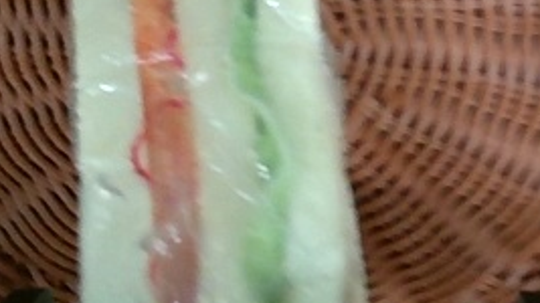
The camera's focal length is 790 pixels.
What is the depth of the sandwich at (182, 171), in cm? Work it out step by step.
Real size ≈ 4.7 cm
Edge pixels: (79, 173), (342, 168)
Size in the image = √((342 - 79)² + (173 - 168)²) = 263 px
Distance from the camera = focal length · real size / size in the image = 790 · 4.7 / 263 = 14.1 cm
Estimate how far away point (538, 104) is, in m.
0.207
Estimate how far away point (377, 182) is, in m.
0.218
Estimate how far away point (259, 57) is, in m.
0.150
